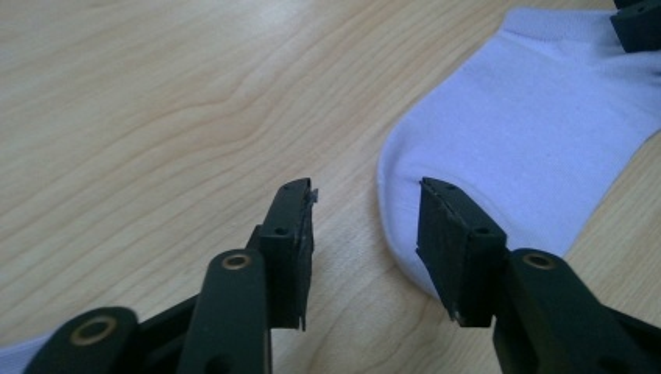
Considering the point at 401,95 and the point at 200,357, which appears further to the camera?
the point at 401,95

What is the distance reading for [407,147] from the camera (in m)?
0.147

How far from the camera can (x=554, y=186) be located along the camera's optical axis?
5.44 inches

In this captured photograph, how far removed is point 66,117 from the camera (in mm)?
157

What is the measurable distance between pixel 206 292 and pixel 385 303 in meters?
0.075

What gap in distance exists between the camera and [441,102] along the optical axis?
160mm

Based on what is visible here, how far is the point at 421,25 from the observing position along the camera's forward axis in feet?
0.605

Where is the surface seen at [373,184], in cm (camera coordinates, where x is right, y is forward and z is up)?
(1.8, 14.1, 0.1)

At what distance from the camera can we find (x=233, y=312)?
5.7 cm

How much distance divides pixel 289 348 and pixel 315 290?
0.82 inches

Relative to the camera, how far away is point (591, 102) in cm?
15.9

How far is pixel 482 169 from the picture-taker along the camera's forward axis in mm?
142

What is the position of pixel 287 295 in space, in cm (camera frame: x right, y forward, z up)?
(-1.0, 7.7, -2.4)

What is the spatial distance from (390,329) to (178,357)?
75 millimetres

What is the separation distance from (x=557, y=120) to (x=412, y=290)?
0.106 metres

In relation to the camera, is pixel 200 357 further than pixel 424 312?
No

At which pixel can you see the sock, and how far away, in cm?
[532,127], 15.3 cm

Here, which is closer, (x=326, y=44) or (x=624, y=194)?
(x=624, y=194)
